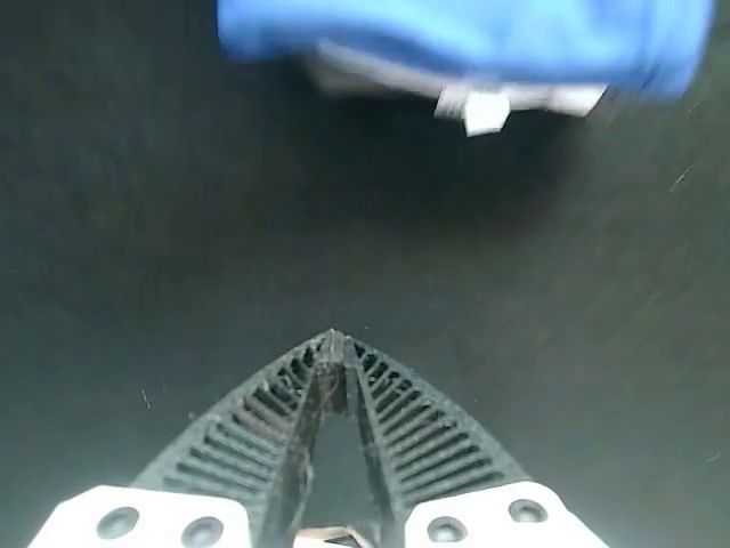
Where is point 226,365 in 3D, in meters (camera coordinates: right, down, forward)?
(-0.059, 0.044, 0.229)

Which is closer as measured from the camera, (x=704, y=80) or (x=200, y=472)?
(x=200, y=472)

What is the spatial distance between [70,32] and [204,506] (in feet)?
0.83

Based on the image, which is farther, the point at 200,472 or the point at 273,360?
the point at 273,360

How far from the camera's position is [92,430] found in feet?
0.72

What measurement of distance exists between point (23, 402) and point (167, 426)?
6.1 centimetres

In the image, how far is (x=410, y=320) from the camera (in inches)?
9.41

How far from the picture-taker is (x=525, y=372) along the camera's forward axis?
0.24m

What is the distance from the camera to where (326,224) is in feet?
0.80

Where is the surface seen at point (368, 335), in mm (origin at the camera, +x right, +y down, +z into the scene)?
(4, 31, 237)

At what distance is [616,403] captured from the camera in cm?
24.0

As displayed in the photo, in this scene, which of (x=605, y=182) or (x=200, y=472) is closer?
(x=200, y=472)

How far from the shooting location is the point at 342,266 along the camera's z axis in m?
0.24

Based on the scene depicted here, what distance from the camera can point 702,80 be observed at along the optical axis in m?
0.27

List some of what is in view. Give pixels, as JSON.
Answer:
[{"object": "white tag", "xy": [487, 111]}]

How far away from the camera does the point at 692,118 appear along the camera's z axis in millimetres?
267

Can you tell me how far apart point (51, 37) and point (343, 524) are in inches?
10.28

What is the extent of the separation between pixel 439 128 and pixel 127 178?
149 millimetres
